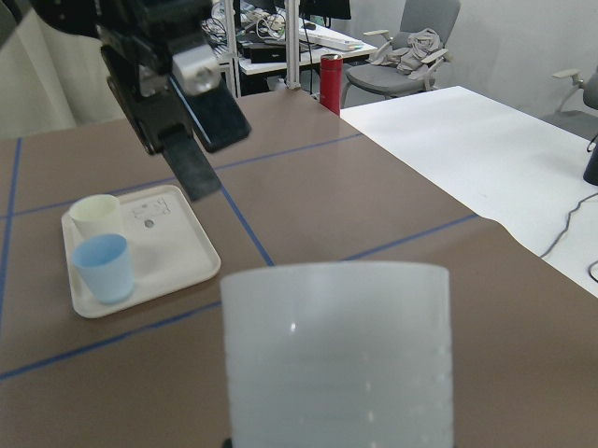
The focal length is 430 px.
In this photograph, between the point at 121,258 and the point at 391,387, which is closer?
the point at 391,387

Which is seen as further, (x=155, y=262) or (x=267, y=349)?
(x=155, y=262)

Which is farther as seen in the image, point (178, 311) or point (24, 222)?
point (24, 222)

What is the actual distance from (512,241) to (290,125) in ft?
2.09

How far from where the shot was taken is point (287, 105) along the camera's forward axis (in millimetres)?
1262

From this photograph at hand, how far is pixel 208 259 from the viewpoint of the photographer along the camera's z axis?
2.349ft

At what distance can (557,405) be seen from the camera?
1.642 ft

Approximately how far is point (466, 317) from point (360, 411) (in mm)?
556

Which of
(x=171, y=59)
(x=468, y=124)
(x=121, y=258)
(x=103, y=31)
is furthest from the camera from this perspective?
(x=468, y=124)

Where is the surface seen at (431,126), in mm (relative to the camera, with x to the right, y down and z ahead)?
(418, -307, 1377)

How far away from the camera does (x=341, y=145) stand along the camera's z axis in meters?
1.05

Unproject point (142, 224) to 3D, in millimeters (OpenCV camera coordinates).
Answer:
(-292, 4, 800)

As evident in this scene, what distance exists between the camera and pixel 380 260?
0.71m

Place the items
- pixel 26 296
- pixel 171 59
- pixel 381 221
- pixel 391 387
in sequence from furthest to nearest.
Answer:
pixel 381 221
pixel 26 296
pixel 171 59
pixel 391 387

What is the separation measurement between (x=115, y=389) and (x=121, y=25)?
1.394 feet

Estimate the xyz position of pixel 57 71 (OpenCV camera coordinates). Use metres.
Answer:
(-0.891, -0.556, 1.583)

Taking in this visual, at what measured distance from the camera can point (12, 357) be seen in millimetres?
566

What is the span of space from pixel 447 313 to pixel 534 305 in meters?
0.57

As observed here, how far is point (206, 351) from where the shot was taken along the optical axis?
0.57 m

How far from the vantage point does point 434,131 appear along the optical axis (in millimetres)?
1351

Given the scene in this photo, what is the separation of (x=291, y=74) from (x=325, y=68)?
0.495 feet

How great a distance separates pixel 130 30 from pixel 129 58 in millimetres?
24

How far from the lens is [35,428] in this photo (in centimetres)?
48.7
